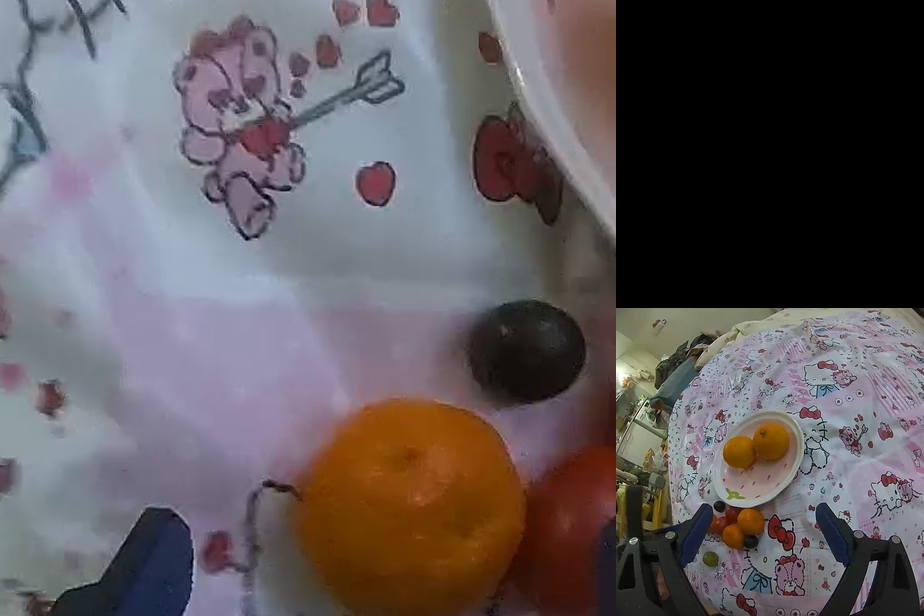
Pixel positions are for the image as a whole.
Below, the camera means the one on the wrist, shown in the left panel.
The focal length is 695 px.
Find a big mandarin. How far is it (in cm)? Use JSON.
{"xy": [412, 509], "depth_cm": 11.8}
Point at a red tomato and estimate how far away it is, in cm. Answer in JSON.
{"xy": [580, 521], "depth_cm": 13.5}
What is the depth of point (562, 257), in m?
0.159
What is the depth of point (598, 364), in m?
0.159
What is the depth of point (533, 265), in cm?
15.7
